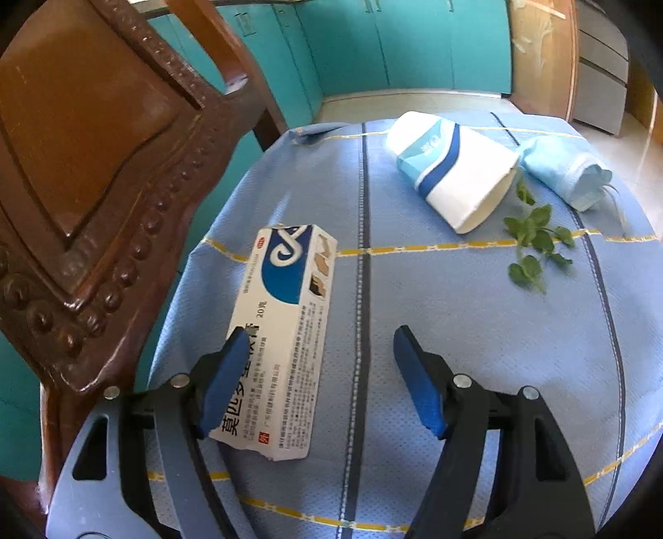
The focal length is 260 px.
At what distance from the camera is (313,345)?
0.13 meters

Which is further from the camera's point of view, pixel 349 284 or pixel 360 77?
pixel 360 77

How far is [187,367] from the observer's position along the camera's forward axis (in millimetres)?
117

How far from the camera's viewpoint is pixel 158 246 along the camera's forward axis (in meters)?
0.10

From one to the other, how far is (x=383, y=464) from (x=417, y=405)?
0.04m

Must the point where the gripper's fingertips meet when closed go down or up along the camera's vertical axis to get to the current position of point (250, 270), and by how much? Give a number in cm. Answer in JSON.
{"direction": "up", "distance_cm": 3.3}

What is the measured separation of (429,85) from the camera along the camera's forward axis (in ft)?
3.87

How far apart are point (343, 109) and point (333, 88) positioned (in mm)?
230

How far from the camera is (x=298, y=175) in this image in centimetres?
22.9

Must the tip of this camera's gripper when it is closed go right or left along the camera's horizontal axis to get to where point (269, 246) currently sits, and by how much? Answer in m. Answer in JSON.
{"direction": "left", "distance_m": 0.033}

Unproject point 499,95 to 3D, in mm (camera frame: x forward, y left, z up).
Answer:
(1059, -1161, 1119)

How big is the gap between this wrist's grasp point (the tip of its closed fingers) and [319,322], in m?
0.007

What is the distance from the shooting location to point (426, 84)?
117.7 centimetres

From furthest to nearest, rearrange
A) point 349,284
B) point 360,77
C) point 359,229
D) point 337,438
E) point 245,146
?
1. point 360,77
2. point 245,146
3. point 359,229
4. point 349,284
5. point 337,438

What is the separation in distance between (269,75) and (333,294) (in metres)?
0.96

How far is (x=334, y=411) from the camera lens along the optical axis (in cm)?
11.0

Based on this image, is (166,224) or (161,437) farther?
(166,224)

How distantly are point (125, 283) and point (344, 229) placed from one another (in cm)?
13.8

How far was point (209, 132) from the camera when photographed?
0.466ft

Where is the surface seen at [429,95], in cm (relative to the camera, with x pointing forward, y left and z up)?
(119.6, -65.6, 104.4)

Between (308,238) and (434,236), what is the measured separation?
79 mm

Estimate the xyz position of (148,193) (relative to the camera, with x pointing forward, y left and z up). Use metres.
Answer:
(0.100, 0.085, 0.036)

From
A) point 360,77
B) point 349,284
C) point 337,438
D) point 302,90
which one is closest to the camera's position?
point 337,438

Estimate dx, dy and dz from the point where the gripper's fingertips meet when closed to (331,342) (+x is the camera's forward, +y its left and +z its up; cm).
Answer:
(0.1, -0.6, -0.5)

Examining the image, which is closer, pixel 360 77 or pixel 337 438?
pixel 337 438

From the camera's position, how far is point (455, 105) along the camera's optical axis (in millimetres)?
1077

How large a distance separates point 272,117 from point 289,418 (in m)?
0.26
